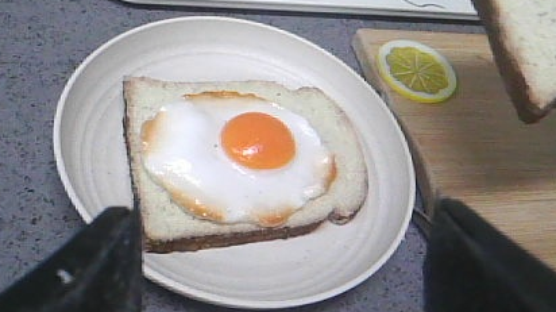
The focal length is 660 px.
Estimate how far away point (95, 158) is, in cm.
34.7
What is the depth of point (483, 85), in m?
0.47
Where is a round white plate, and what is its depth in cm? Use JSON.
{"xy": [312, 268], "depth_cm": 33.5}
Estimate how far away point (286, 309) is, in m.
0.32
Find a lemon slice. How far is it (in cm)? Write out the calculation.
Pixel: (413, 69)
Edge pixels: (378, 52), (453, 90)
Apparent size = √((453 − 378)² + (90 − 52)²) = 84 px
Actual size ≈ 5.6 cm
Depth = focal length × actual size / apparent size = 660 × 5.6 / 84 = 44.0 cm
